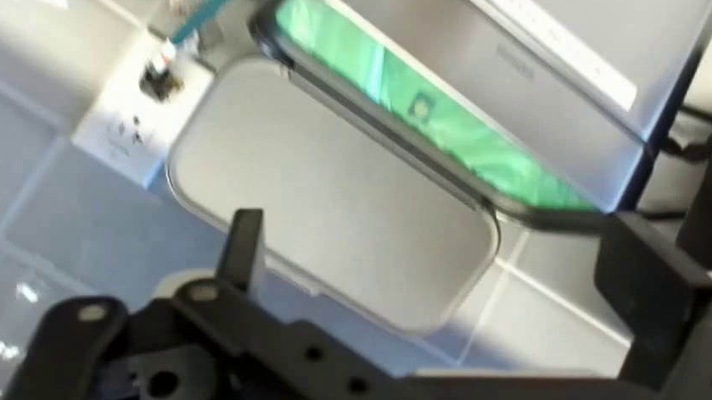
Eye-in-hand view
Query: Hey, which is nearer the camera, the green liner seen at (434, 106) or the lid seen at (333, 191)?
Result: Between the green liner seen at (434, 106) and the lid seen at (333, 191), the one more in the foreground is the green liner.
Query: How far is the spot at (142, 241) from where the picture was taken (m)?
Result: The distance from the camera to the spot at (142, 241) is 0.513m.
Query: How distant is the green liner seen at (434, 106) from the spot at (480, 223) (m)?
Result: The estimated distance from the green liner seen at (434, 106) to the spot at (480, 223) is 0.312m.
Query: What is the Euclidean distance between the lid seen at (333, 191) and the spot at (556, 156) (m)?
Result: The direct distance between the lid seen at (333, 191) and the spot at (556, 156) works out to 0.266m.
Query: Who is nearer to the camera, the spot at (480, 223) or the spot at (630, 56)?
Result: When the spot at (480, 223) and the spot at (630, 56) are compared by distance to the camera, the closer is the spot at (630, 56).
Query: How far off is the spot at (556, 156) from whoever took this picture (m)?
Result: The camera is separated from the spot at (556, 156) by 0.338m.
